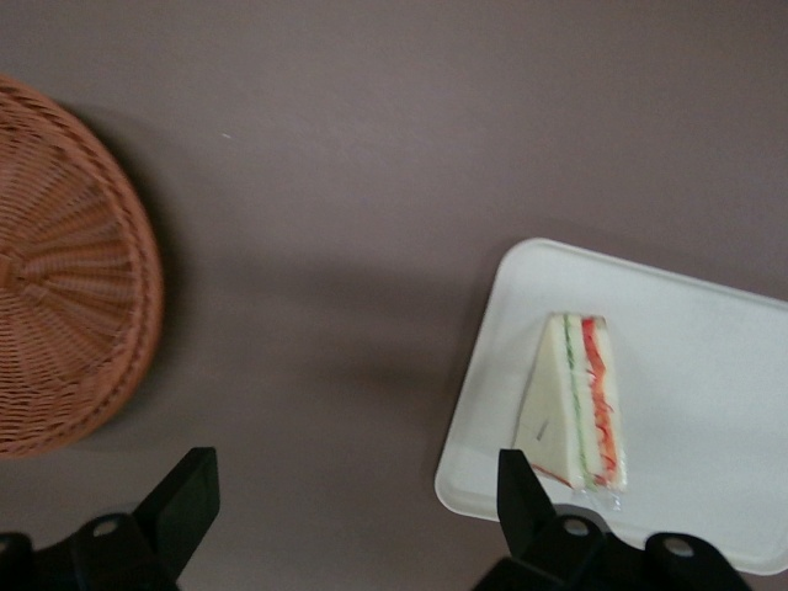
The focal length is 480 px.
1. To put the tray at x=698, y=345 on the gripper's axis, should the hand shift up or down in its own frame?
down
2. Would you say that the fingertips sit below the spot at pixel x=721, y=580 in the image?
no
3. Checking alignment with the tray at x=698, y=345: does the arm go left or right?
right
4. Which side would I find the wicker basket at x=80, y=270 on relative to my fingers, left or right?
left
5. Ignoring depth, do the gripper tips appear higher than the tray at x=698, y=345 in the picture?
no
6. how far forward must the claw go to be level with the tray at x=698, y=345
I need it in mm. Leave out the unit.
260
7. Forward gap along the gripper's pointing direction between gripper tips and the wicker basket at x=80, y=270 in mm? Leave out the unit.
231
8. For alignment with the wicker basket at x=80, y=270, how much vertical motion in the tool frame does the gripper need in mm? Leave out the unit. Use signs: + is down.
-41
